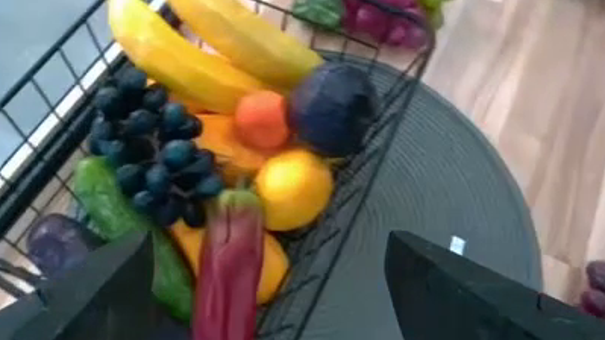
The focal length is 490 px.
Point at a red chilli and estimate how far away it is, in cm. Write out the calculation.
Location: (231, 289)
Opposite edges: (195, 291), (254, 297)
Apparent size = sqrt((254 - 195)^2 + (297 - 291)^2) = 59 px
Physical size: about 3.6 cm
Distance from the camera = focal length * physical size / apparent size = 490 * 3.6 / 59 = 29.9 cm
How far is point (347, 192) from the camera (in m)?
0.40
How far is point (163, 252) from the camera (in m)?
0.33
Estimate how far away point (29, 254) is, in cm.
30.4
